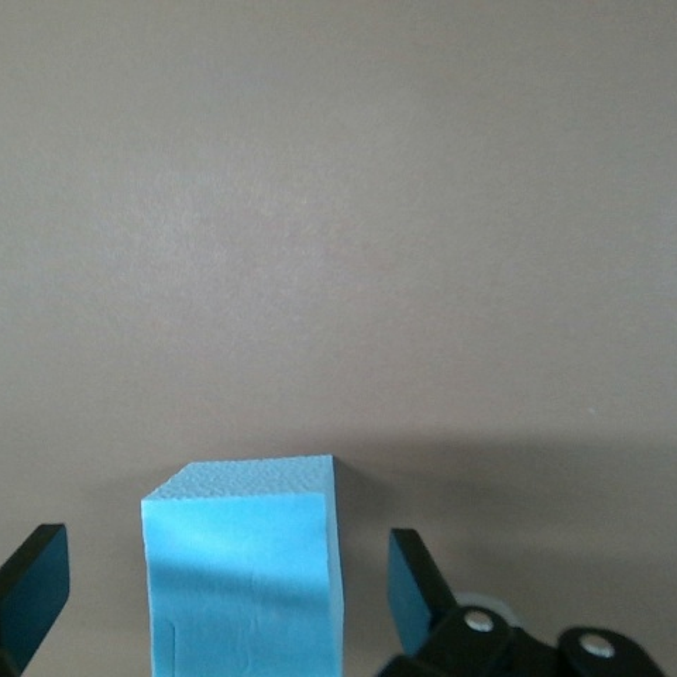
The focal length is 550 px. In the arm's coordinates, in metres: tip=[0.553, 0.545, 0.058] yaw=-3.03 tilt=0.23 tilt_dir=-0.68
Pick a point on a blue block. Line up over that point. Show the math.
Blue block: at (244, 566)
Going straight down, the gripper lands at: (232, 539)
Offset right in the picture: about 0.006 m
Offset up in the picture: about -0.004 m
Picture right, in the arm's axes = (cos(yaw), sin(yaw)) = (cos(-3.03), sin(-3.03)) = (-0.994, -0.111)
Picture up, in the arm's axes = (-sin(yaw), cos(yaw)) = (0.111, -0.994)
Move = offset right * picture right + offset up * picture up = 0.006 * (-0.994, -0.111) + (-0.004) * (0.111, -0.994) = (-0.006, 0.003) m
Goal = tip + move = (0.553, 0.545) + (-0.006, 0.003) = (0.547, 0.548) m
Distance to move = sqrt((-0.006)^2 + 0.003^2) = 0.007 m
Lined up before moving (within 0.02 m)? 0.007 < 0.02, so yes
